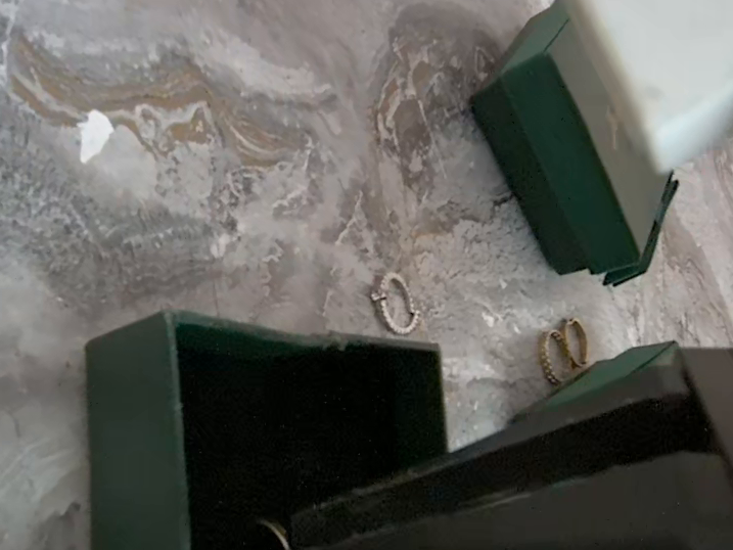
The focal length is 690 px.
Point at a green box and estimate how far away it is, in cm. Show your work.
Pixel: (524, 109)
Endpoints: (506, 53), (643, 271)
Span in pixels = √((643 - 506)² + (271 - 53)²) = 257 px
Actual span ≈ 9.3 cm
Distance = focal length × actual span / span in pixels = 690 × 9.3 / 257 = 25.0 cm
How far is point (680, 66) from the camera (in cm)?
7.2
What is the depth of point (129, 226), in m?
0.15
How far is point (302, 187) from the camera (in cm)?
19.3
